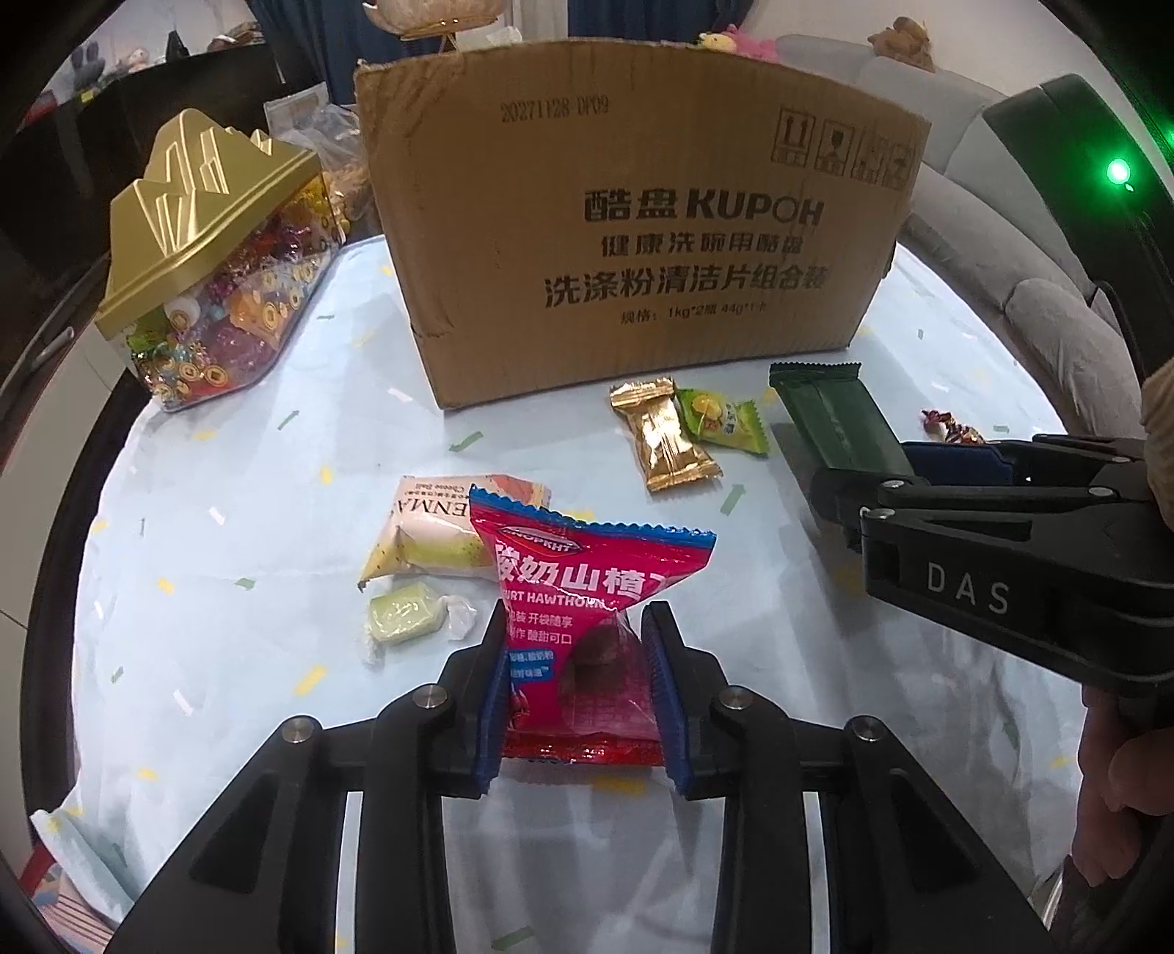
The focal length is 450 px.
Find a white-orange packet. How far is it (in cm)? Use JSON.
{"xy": [441, 529], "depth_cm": 13.5}
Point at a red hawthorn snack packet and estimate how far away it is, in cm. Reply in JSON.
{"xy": [588, 580], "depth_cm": 9.5}
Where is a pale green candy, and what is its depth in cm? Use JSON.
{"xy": [404, 617], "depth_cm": 14.0}
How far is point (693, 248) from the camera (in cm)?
15.1
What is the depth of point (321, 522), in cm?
16.8
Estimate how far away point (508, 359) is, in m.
0.179
